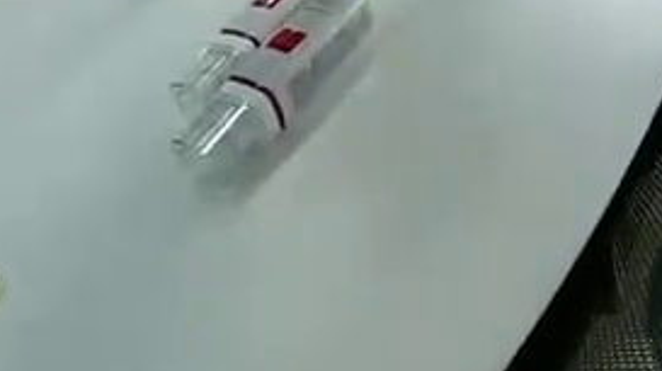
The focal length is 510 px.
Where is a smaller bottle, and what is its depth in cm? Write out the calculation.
Location: (275, 81)
Endpoints: (247, 52), (307, 106)
Size in pixels = √((307 − 247)² + (106 − 52)²) = 81 px
Actual size ≈ 3.8 cm
Depth = focal length × actual size ÷ size in pixels = 510 × 3.8 ÷ 81 = 23.9 cm
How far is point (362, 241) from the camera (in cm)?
19.7
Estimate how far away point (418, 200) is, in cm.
20.4
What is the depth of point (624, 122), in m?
0.212
